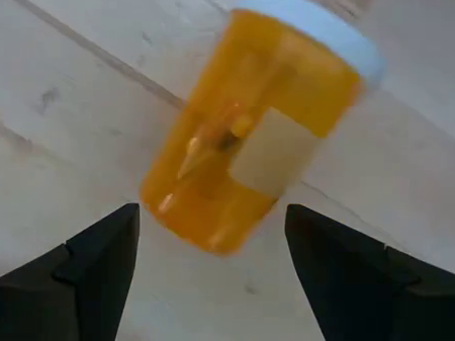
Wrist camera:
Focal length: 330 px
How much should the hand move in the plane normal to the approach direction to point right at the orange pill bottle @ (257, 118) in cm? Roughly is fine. Lining the jaws up with the orange pill bottle @ (257, 118) requires a translation of 1 centimeter right and 3 centimeters up.
